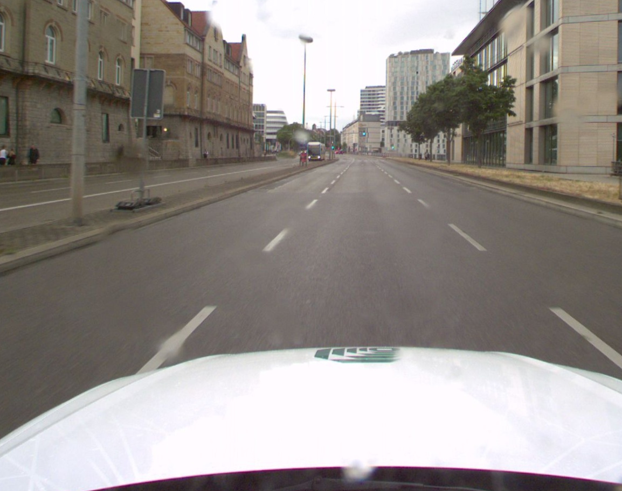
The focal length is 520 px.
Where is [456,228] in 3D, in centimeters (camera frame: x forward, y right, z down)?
(1018, 287, -34)

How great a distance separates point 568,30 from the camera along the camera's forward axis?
35.0 metres

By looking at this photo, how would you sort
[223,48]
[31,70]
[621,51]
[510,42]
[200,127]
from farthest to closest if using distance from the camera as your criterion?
[223,48], [200,127], [510,42], [621,51], [31,70]

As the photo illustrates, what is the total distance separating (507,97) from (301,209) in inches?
1264

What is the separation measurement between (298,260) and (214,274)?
1.25 m

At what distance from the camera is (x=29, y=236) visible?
9.34 m

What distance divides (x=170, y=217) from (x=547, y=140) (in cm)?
3703

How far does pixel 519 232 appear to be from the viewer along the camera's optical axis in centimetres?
958

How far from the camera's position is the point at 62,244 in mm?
8765

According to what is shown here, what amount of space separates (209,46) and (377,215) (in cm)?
6134

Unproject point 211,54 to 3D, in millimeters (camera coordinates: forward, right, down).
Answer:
(68049, -13264, -25242)

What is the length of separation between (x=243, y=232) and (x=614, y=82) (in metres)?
35.1

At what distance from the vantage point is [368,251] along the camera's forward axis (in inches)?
321

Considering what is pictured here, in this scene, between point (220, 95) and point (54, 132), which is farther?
point (220, 95)

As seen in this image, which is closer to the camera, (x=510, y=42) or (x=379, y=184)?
(x=379, y=184)

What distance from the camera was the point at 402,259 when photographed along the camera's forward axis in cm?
738

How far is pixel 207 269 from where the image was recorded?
711 centimetres

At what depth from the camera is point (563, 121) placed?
36.4 meters

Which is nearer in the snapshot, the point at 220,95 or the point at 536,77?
the point at 536,77

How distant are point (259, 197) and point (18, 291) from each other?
476 inches

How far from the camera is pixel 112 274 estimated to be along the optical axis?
22.6ft

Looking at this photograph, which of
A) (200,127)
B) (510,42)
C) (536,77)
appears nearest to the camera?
(536,77)

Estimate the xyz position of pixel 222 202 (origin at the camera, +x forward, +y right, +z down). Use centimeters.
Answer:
(1647, -267, -136)
